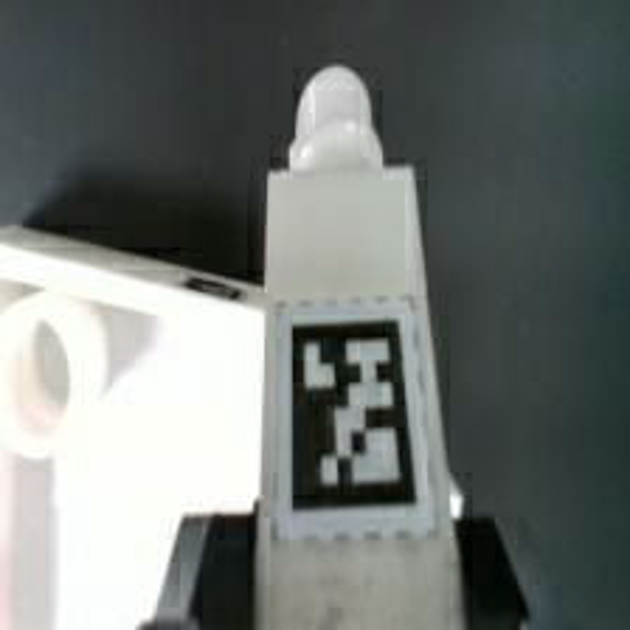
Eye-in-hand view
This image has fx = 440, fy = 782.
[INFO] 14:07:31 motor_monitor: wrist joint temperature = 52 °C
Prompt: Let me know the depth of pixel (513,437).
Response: 8.1 inches.

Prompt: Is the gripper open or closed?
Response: The gripper appears to be closed around the white piece.

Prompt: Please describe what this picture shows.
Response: A white, elongated piece with a rounded tip and a black-and-white square-patterned marker extends up the middle of the view, beside a white object with a ring-shaped part, over a dark surface.

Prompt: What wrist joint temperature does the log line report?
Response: 52 °C

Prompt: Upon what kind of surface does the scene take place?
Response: The scene is set on a plain, dark surface.

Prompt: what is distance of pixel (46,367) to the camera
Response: 7.1 inches.

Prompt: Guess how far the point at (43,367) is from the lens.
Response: 7.1 inches.

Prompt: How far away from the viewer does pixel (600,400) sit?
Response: 8.1 inches.

